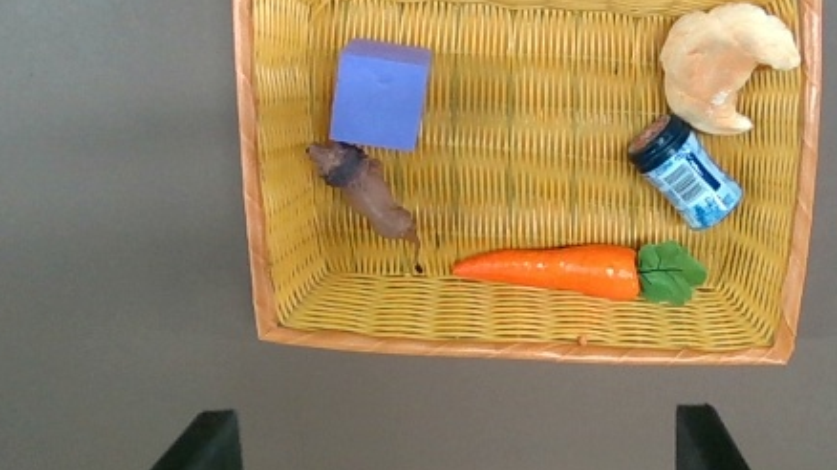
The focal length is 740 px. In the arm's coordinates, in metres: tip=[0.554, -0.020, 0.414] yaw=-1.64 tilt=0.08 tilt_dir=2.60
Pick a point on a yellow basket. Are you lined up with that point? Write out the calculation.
Yellow basket: pixel (547, 41)
Going straight down, the gripper lands at: (509, 127)
Error right in the image ≈ 0.029 m
Error up in the image ≈ 0.065 m
Image right, in the arm's axes = (cos(yaw), sin(yaw)) = (cos(-1.64), sin(-1.64)) = (-0.069, -0.998)
Image up, in the arm's axes = (-sin(yaw), cos(yaw)) = (0.998, -0.069)
Move = error right × image right + error up × image up = 0.029 × (-0.069, -0.998) + 0.065 × (0.998, -0.069) = (0.063, -0.033) m
Goal = tip + move = (0.554, -0.020) + (0.063, -0.033) = (0.617, -0.053) m
Distance to move = √(0.063² + (-0.033)²) = 0.071 m
Lined up (within 0.02 m)? 0.071 ≥ 0.02, so no
